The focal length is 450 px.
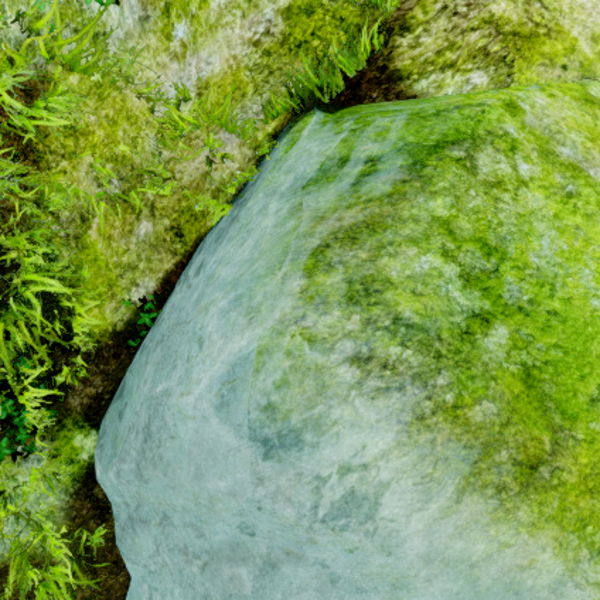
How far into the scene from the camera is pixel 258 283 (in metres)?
2.09

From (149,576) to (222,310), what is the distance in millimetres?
1927

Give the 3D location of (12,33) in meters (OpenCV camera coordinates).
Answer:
(-1.52, -1.39, 2.46)

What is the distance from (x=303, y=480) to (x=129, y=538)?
1767 mm

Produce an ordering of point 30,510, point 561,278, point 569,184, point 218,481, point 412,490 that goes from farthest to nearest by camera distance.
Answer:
1. point 30,510
2. point 569,184
3. point 561,278
4. point 218,481
5. point 412,490

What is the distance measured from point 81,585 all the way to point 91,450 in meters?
0.94

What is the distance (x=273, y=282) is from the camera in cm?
205

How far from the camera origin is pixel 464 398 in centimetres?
181

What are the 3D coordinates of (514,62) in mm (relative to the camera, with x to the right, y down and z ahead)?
(1346, -1478, 2999)

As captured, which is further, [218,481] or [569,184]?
[569,184]

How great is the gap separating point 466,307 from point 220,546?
1.67 metres

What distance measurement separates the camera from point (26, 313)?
8.71 ft

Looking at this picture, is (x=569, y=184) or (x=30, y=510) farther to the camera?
(x=30, y=510)

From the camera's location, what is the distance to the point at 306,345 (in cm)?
187

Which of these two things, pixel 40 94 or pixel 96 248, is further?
pixel 96 248

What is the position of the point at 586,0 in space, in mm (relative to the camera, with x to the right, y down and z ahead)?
(1877, -1948, 3165)

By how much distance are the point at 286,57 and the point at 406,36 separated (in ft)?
2.59

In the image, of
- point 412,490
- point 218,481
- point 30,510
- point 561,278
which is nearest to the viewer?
point 412,490

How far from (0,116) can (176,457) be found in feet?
6.58

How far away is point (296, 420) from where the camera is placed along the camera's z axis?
1823 millimetres

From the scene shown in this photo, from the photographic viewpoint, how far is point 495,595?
5.57 feet

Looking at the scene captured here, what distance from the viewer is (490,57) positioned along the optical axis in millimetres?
3017

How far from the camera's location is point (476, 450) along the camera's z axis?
5.80 feet
